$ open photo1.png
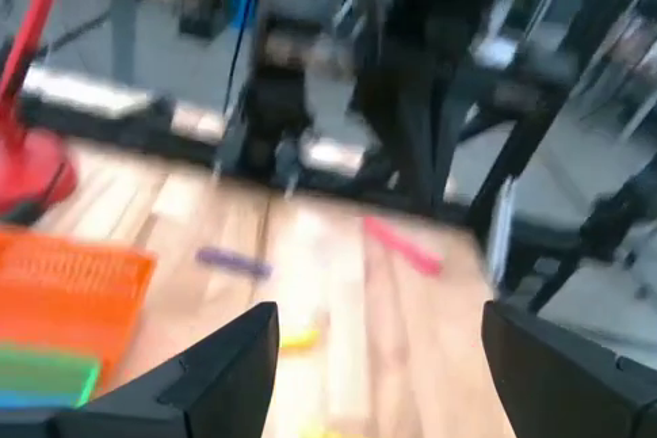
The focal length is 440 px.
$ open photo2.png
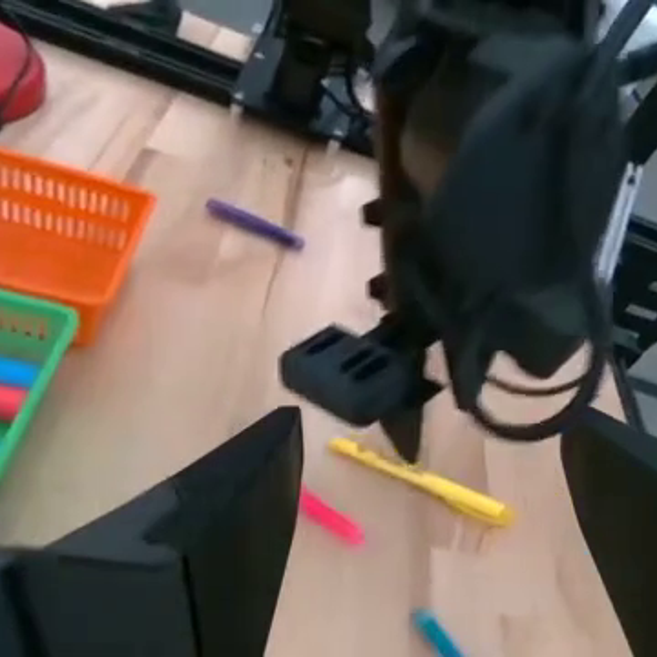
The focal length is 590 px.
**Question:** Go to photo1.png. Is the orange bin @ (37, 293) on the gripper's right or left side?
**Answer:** left

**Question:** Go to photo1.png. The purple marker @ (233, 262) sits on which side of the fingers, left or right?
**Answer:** left

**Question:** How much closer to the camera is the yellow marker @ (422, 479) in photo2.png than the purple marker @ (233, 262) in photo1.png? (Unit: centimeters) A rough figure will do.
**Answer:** 11 centimeters

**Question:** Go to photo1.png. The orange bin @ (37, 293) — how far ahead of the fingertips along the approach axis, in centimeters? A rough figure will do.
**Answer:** ~27 centimeters

